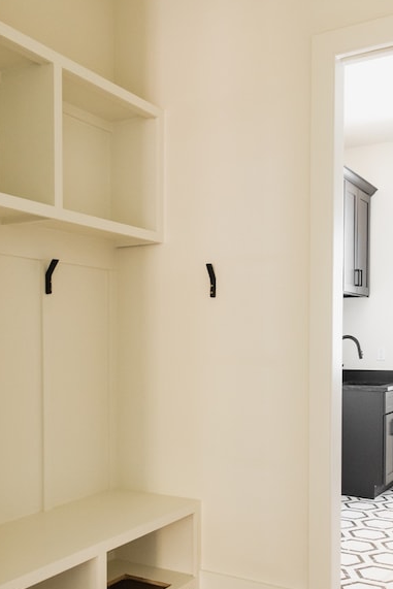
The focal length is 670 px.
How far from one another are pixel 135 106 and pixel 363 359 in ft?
11.6

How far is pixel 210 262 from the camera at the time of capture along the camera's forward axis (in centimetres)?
283

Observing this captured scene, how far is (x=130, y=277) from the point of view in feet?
9.94

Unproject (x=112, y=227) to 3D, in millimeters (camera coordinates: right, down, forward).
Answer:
(-325, -256, 2625)

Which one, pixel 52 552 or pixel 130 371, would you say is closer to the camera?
pixel 52 552

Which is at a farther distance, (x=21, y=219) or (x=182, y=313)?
(x=182, y=313)

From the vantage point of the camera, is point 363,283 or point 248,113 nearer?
point 248,113

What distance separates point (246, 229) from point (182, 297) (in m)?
0.40

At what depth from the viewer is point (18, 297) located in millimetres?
2481

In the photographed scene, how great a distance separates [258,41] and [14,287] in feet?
4.50

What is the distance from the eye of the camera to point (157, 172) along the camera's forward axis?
9.63 ft

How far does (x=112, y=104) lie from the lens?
110 inches

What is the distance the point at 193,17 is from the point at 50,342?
1.49m

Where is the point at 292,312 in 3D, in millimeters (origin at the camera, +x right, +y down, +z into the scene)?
(373, 71, 2633)

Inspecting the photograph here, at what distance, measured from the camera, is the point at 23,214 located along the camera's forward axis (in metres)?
2.28

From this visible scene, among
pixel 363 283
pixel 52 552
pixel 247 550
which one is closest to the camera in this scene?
pixel 52 552

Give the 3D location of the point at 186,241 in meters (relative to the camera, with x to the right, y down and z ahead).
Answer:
(-0.05, -0.22, 2.90)

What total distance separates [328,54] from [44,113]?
1073 millimetres

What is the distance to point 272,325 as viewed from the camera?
2674 mm

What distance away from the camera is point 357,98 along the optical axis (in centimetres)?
463

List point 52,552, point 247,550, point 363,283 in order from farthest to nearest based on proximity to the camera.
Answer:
point 363,283, point 247,550, point 52,552

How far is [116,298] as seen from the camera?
3052 millimetres

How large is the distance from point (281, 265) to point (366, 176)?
339cm
